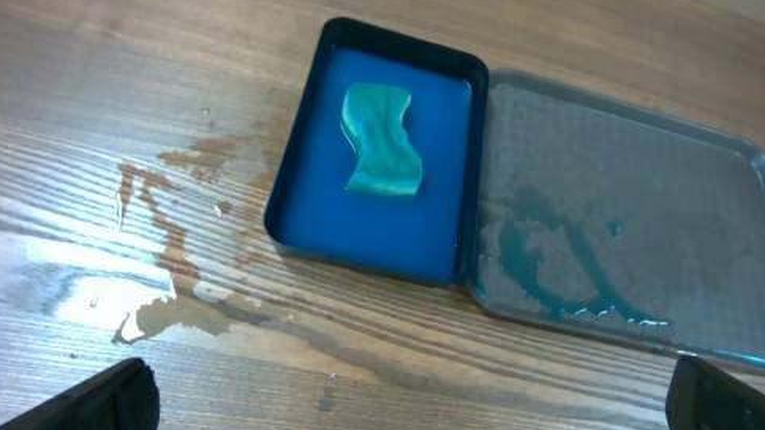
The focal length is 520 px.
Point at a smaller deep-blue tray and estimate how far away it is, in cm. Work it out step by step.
Pixel: (403, 236)
Endpoints: (293, 130), (480, 171)
Apparent size = √((480 − 293)² + (171 − 130)²) = 191 px
Physical size ≈ 19.1 cm
Distance from the camera = focal length × physical size / apparent size = 520 × 19.1 / 191 = 52.0 cm
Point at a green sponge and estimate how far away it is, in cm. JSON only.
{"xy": [389, 163], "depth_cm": 48.9}
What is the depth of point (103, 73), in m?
0.492
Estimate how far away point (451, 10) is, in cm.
64.9
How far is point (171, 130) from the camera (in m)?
0.484
